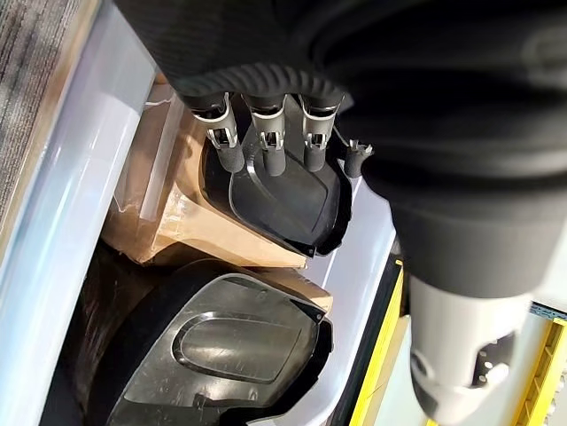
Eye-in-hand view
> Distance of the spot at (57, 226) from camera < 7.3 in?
Yes.
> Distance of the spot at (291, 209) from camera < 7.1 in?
No.
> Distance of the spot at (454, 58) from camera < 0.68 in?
No.
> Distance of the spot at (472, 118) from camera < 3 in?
Yes.
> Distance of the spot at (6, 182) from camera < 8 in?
No.
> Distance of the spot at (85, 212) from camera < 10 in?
Yes.
